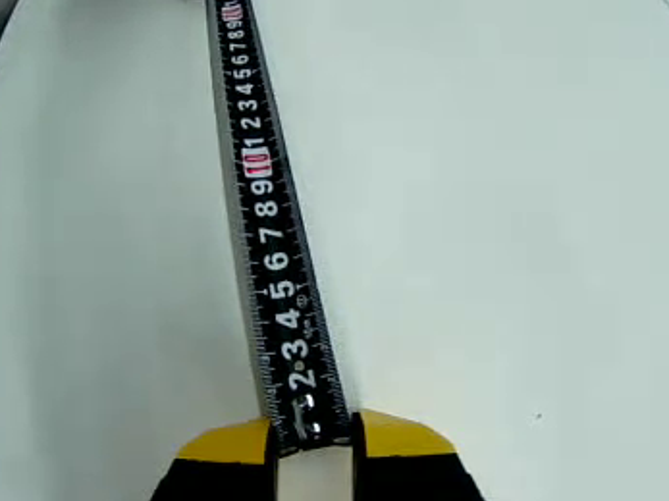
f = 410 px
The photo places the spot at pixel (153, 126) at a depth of 17 centimeters.
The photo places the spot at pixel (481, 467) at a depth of 13 centimeters.
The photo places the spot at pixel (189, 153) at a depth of 16 centimeters.
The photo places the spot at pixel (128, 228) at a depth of 15 centimeters.
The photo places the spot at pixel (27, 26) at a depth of 20 centimeters.
